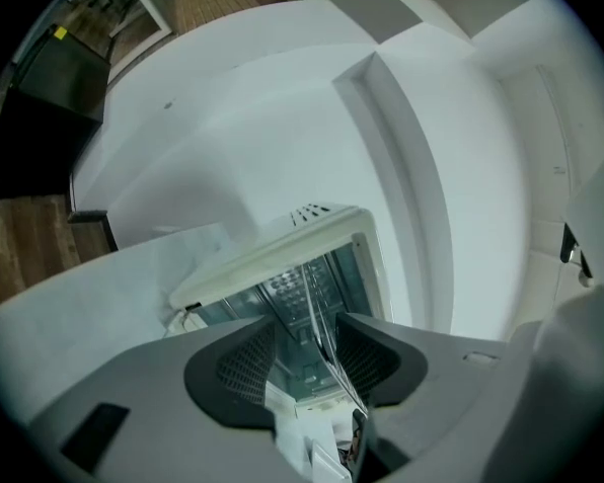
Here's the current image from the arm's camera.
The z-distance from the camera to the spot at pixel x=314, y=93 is 437 millimetres.
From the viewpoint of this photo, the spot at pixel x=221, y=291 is 148 millimetres away.
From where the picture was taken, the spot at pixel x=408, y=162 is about 490 millimetres away.
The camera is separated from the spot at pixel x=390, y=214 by 555 millimetres.
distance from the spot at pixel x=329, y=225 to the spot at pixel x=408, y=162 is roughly 612 millimetres
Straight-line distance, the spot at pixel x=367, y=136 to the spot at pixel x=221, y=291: 657 millimetres.
